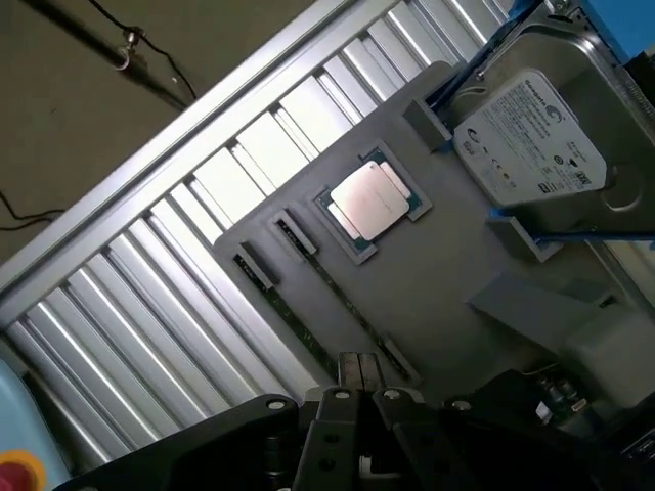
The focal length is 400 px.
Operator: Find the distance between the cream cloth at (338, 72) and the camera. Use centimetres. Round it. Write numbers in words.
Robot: Not in view
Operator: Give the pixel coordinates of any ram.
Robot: (346, 299)
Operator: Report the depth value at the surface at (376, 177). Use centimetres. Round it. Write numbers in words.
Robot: Twenty-six centimetres
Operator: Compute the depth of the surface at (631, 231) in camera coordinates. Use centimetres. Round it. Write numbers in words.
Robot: Seventeen centimetres
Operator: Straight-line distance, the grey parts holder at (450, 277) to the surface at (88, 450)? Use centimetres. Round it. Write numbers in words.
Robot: Twenty-nine centimetres
